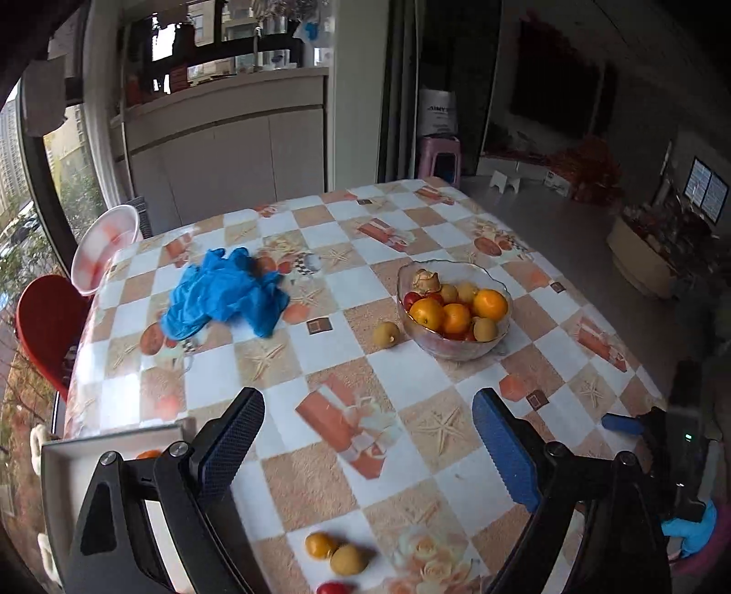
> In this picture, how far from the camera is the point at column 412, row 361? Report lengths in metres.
0.274
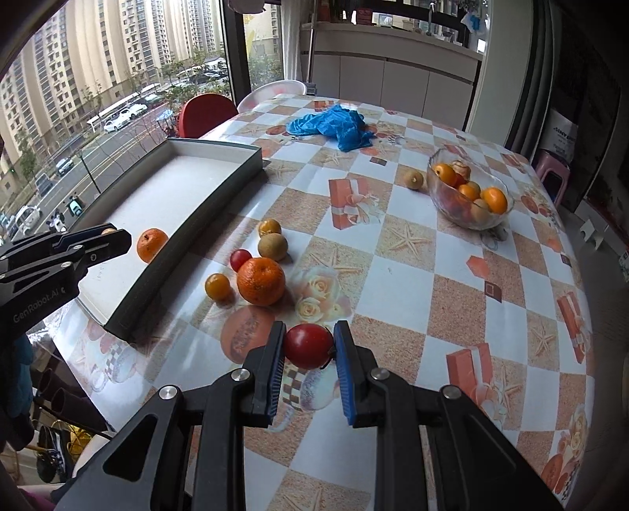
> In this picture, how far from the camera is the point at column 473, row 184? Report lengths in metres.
0.257
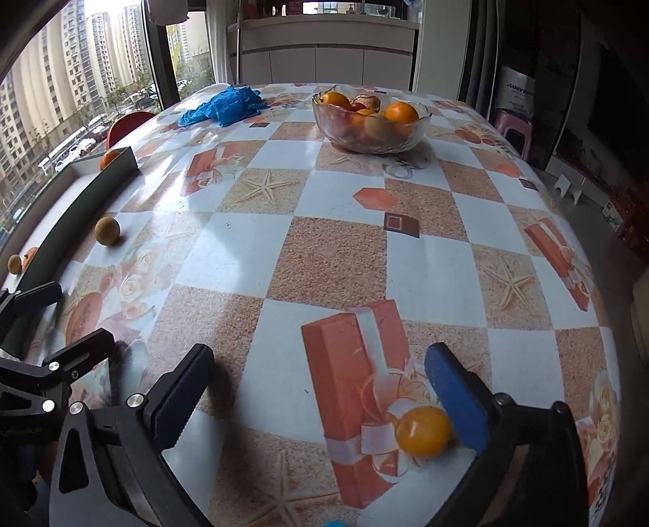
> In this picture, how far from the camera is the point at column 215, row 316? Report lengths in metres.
0.124
